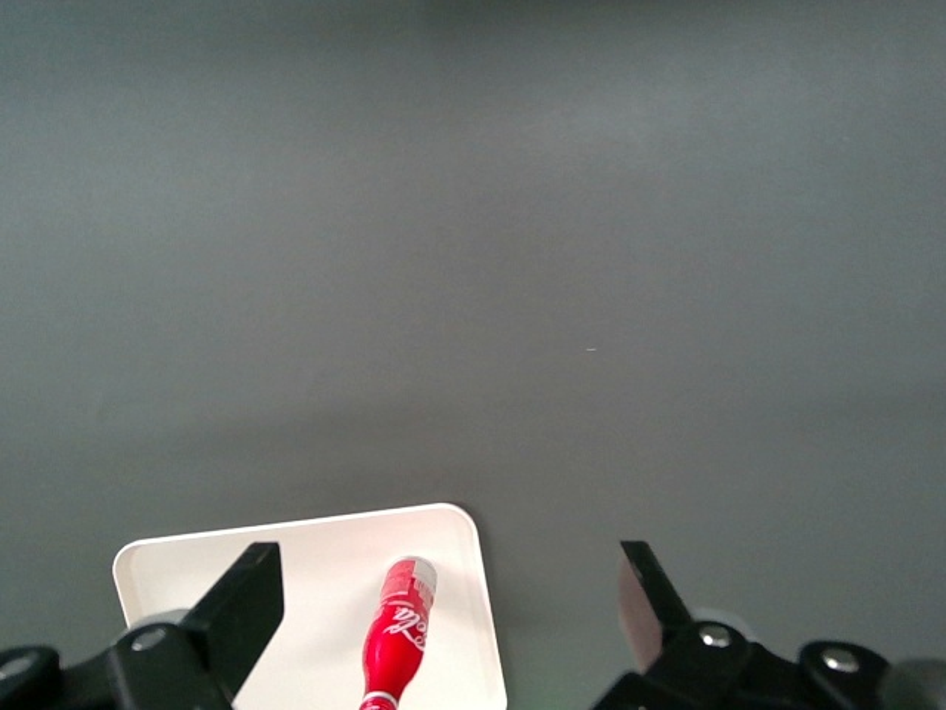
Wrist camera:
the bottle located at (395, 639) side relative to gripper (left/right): left
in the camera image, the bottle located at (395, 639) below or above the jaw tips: below
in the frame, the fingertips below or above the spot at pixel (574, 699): above
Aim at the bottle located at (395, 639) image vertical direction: down
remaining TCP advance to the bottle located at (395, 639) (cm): 27.5
